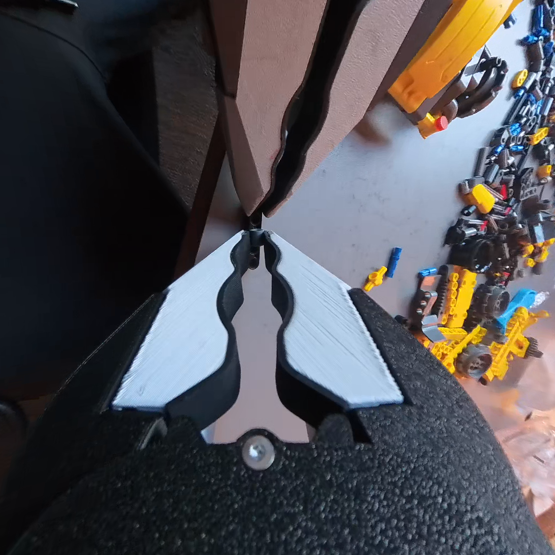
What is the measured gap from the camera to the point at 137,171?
8.31 inches

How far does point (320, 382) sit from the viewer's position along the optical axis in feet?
0.229

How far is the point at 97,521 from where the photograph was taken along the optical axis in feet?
0.143

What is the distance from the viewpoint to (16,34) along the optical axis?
152mm

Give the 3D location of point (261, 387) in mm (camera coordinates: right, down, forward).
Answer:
(-12, 74, 200)

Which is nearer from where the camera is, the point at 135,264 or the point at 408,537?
the point at 408,537

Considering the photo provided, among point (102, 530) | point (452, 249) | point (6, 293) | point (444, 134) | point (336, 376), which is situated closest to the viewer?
point (102, 530)

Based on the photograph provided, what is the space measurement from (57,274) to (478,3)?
0.280m

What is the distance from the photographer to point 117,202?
0.204 meters

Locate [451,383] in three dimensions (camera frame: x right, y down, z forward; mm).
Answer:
(40, 24, 72)

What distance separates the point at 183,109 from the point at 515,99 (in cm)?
70.0

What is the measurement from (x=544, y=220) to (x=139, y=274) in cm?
40.1

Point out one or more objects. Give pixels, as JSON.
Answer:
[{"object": "small dark grey connector", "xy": [254, 249]}]

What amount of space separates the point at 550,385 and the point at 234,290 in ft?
1.585

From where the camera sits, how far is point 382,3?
0.092m

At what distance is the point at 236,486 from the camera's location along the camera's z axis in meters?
0.049

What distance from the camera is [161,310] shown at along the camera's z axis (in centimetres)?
8.7
